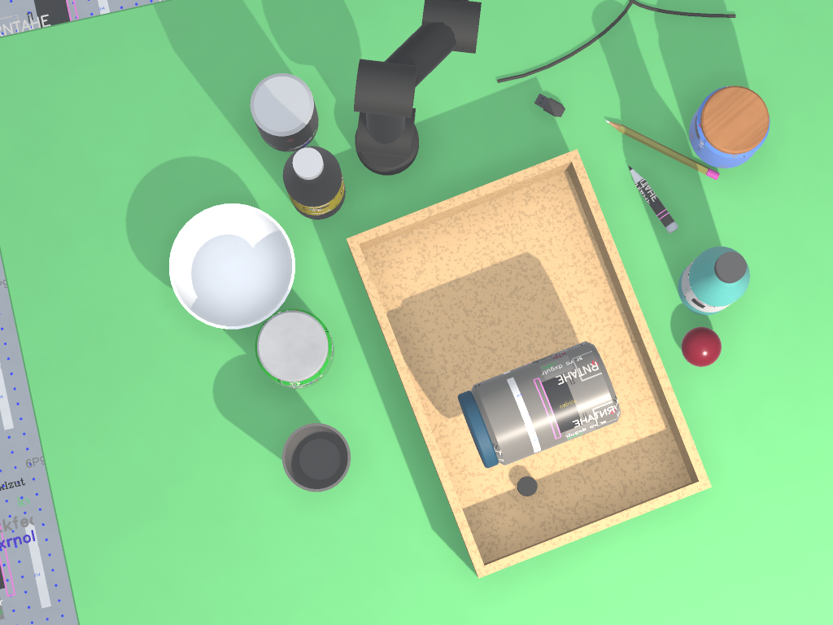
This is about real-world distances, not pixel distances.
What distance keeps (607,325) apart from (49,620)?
1057mm

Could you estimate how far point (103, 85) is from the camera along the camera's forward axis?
2739 millimetres

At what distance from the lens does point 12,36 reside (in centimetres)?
274.4

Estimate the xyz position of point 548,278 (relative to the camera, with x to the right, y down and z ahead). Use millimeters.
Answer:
(142, -36, 2717)

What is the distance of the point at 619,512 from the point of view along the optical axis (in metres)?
2.639

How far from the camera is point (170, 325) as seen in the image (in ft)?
8.918

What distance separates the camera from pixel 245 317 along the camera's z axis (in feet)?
8.844

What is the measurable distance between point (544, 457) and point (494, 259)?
220 millimetres

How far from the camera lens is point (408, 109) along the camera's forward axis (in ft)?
8.092

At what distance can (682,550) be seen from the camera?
2.697 metres

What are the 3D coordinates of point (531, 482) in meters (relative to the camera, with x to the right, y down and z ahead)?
(0.122, 0.180, 2.684)

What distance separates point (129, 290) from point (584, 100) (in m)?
0.532

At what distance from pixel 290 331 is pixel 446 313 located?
18.9 centimetres

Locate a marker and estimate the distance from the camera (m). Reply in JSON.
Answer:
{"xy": [654, 202], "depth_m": 2.714}

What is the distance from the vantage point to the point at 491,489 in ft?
8.858
